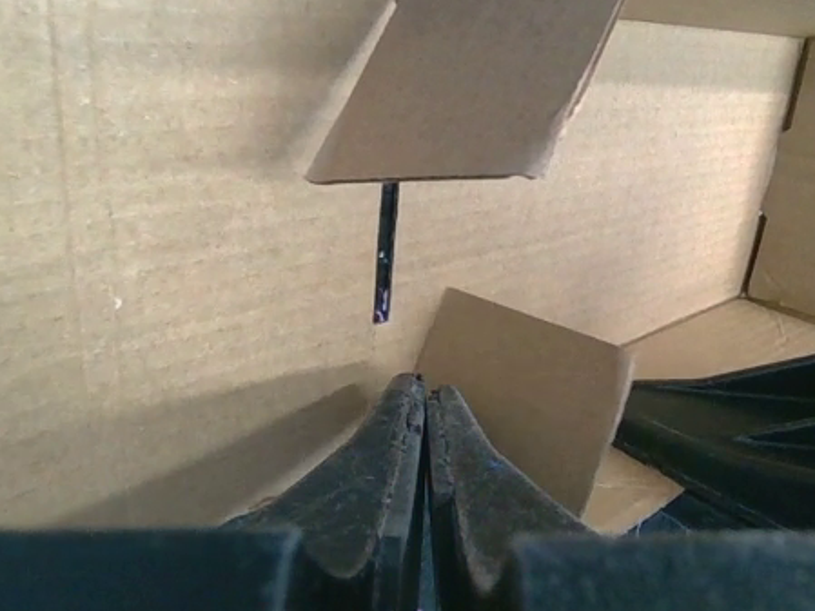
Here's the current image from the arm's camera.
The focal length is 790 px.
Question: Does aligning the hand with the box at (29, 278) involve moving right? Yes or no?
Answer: no

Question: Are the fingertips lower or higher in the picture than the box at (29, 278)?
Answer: lower

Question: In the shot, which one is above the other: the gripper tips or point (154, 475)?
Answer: the gripper tips

